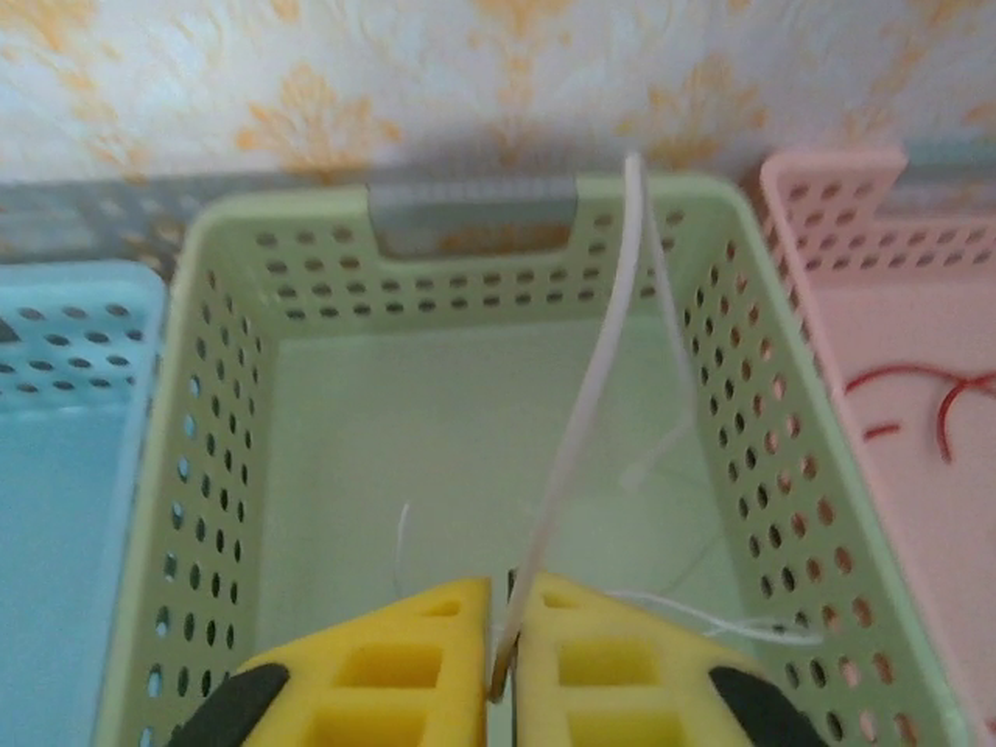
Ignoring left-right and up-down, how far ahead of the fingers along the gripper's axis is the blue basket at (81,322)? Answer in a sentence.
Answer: The blue basket at (81,322) is 137 millimetres ahead.
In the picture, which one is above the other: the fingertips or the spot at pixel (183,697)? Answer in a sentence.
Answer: In the picture, the fingertips are above the spot at pixel (183,697).
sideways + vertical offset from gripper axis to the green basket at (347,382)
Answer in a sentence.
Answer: Move the gripper 69 millimetres left and 53 millimetres down.
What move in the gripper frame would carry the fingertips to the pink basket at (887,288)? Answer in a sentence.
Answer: In the end effector's own frame, reaching the pink basket at (887,288) takes a move of 201 millimetres right, 24 millimetres down and 236 millimetres forward.
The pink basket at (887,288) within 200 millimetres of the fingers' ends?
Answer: No
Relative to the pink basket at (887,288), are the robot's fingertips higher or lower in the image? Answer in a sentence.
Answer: The robot's fingertips are lower in the image.
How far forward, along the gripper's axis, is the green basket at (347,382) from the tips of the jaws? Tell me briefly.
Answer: Around 181 millimetres to go.
